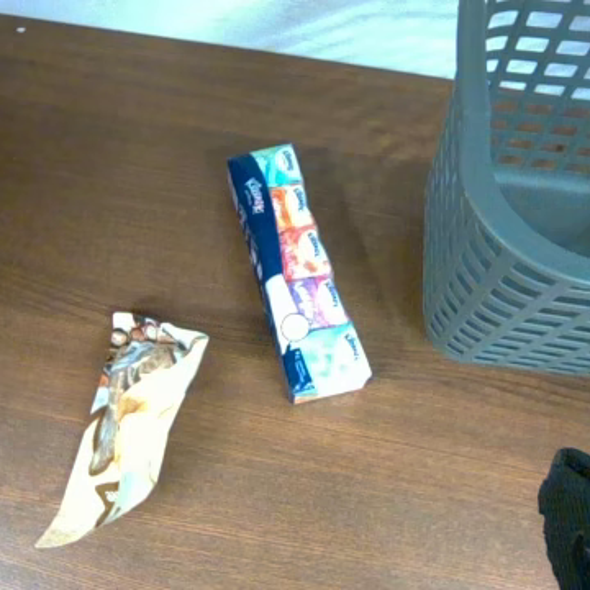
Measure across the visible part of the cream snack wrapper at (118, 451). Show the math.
Physical span ≈ 18.2 cm
Endpoints: (92, 530), (162, 324)
Span in the image = √((162 - 92)² + (530 - 324)²) = 218 px
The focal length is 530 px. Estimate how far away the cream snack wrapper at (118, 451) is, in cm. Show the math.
Distance from the camera = focal length · physical span / span in the image = 530 · 18.2 / 218 = 44.2 cm
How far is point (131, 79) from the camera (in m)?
0.690
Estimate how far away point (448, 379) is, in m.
0.528
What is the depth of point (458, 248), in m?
0.369
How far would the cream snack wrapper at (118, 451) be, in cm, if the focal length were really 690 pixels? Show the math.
Distance from the camera = focal length · physical span / span in the image = 690 · 18.2 / 218 = 57.6 cm
